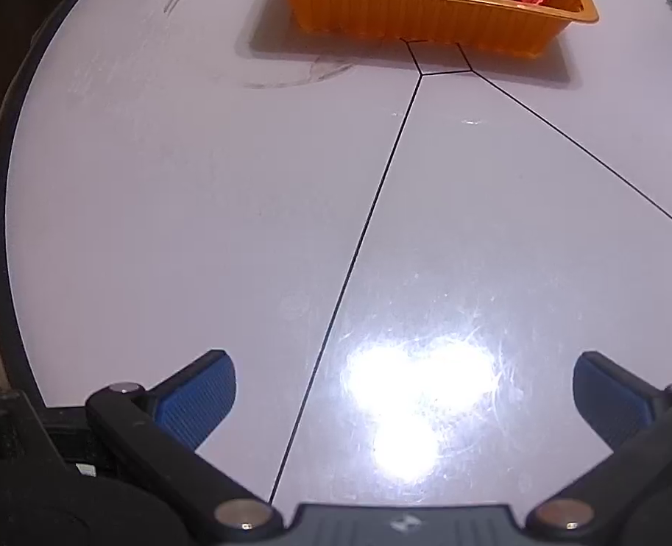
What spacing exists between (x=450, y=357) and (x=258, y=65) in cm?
28.0

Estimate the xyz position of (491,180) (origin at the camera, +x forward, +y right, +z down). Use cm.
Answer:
(36.9, 10.8, -6.4)

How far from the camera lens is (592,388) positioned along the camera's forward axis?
0.391 ft

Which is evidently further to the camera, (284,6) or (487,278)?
(284,6)

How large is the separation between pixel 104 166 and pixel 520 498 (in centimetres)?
35.1

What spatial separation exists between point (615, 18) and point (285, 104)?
0.370m

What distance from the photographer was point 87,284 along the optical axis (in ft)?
1.078

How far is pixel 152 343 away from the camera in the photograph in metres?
0.311

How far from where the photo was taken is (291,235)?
347 millimetres

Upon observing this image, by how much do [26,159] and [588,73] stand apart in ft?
1.596

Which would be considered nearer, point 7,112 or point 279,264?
point 279,264

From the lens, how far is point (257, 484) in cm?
27.3

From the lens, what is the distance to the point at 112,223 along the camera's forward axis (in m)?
0.351

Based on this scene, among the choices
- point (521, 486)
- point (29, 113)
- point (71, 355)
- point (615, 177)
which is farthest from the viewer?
point (29, 113)

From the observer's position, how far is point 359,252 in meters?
0.341

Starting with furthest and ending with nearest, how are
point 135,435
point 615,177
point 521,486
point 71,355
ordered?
1. point 615,177
2. point 71,355
3. point 521,486
4. point 135,435

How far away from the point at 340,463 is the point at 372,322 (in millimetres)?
85

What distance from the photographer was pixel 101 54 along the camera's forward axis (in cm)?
44.0

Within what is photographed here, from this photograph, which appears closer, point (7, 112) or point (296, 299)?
point (296, 299)

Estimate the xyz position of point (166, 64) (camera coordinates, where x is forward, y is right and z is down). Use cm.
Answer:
(42.9, -14.9, -17.3)

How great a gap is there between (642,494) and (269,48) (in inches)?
17.60

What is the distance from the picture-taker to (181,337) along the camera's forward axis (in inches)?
12.33

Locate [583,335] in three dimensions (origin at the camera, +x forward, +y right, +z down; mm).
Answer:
(311, 150, 41)
